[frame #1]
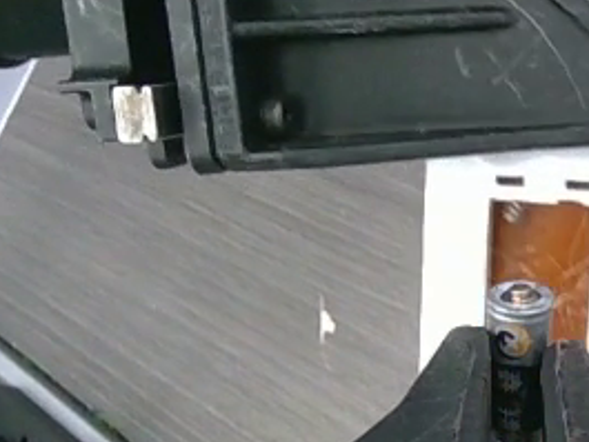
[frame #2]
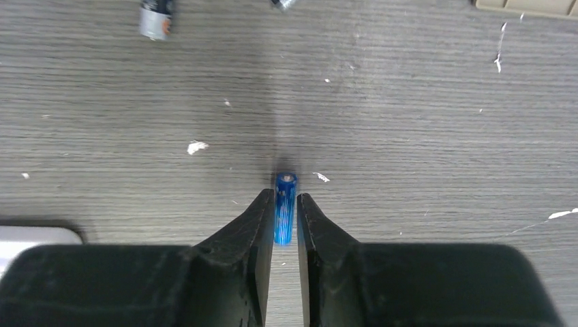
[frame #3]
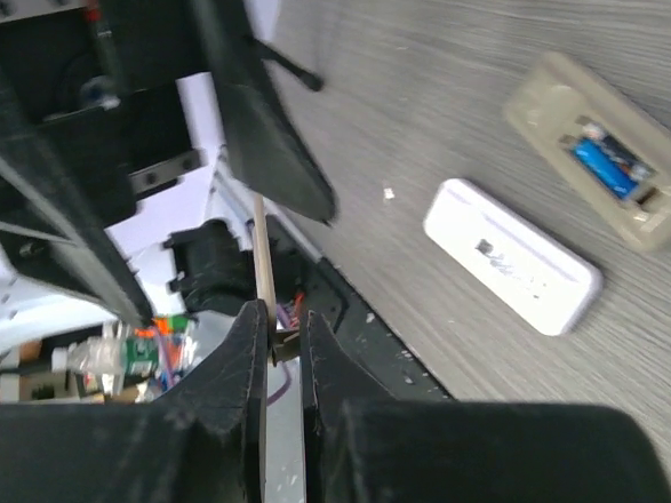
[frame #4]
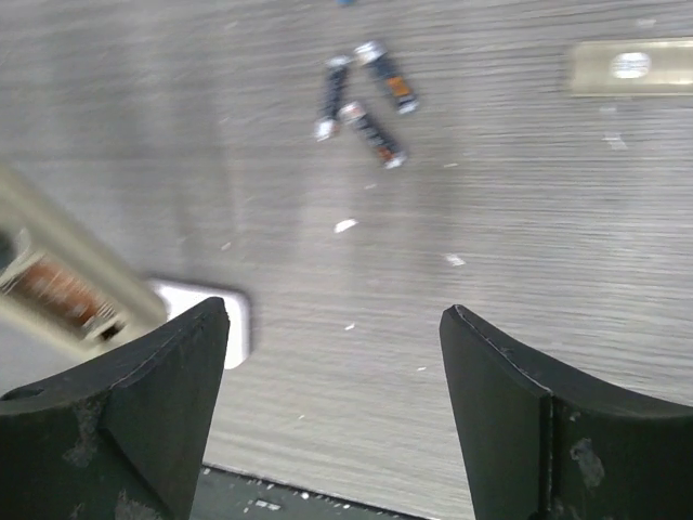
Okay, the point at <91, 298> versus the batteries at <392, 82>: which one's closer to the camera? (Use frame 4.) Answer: The point at <91, 298>, I think.
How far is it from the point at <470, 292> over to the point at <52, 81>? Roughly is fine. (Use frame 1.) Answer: My estimate is 51 cm.
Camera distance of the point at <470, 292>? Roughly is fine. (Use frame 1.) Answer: 19 cm.
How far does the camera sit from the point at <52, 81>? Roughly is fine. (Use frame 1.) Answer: Roughly 66 cm from the viewpoint.
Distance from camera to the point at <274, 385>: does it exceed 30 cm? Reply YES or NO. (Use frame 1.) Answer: YES
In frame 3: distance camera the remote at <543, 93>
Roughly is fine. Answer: Somewhere near 30 cm.
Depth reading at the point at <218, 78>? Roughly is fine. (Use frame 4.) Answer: About 28 cm from the camera.
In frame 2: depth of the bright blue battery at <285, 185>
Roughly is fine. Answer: About 15 cm from the camera.
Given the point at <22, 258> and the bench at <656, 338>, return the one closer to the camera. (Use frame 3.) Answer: The point at <22, 258> is nearer the lens.
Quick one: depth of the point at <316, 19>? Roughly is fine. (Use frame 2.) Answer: It's about 11 cm away.
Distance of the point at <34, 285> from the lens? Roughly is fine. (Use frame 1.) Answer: It's 60 cm away.
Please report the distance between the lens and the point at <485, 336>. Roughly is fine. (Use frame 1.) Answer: Around 14 cm.
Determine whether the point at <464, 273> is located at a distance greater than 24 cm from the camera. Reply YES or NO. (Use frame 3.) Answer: YES
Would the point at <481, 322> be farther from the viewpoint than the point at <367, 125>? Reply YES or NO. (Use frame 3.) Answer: NO
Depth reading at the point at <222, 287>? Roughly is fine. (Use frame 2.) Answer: The depth is 5 cm.
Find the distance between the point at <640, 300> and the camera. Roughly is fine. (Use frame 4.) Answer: 23 cm, roughly.
